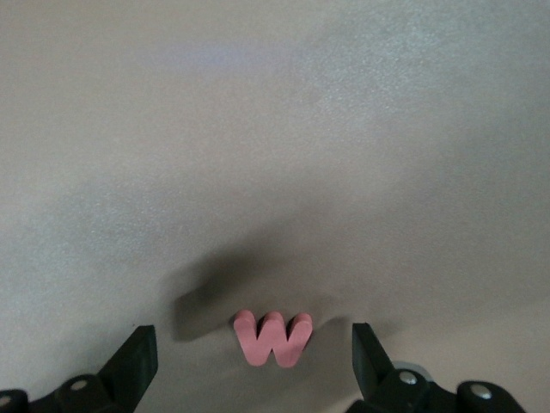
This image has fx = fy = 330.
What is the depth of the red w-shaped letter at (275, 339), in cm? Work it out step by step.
Actual size ≈ 3.2 cm
Edges: (238, 337), (307, 341)
Apparent size = √((307 - 238)² + (341 - 337)²) = 69 px
Depth = focal length × actual size / apparent size = 330 × 3.2 / 69 = 15.3 cm
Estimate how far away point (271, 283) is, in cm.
15.6
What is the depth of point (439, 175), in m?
0.15
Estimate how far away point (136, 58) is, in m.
0.14
